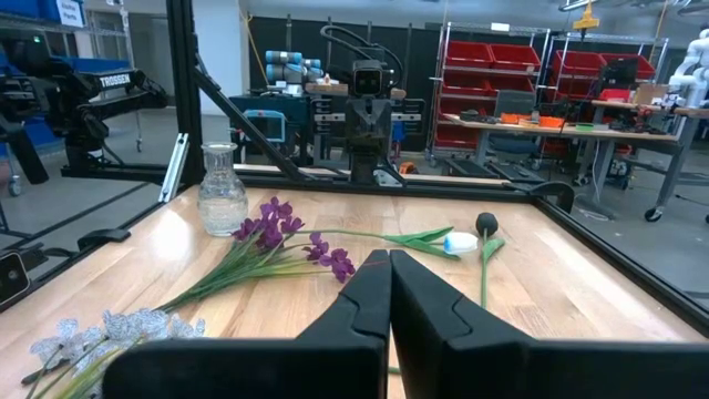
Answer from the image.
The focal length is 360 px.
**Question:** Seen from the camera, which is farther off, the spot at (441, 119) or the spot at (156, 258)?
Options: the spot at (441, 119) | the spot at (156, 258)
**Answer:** the spot at (441, 119)

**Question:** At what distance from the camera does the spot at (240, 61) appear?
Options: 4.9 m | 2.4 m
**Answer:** 4.9 m

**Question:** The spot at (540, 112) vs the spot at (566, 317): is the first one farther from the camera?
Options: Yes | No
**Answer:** Yes

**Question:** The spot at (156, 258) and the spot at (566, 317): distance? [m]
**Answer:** 0.5 m

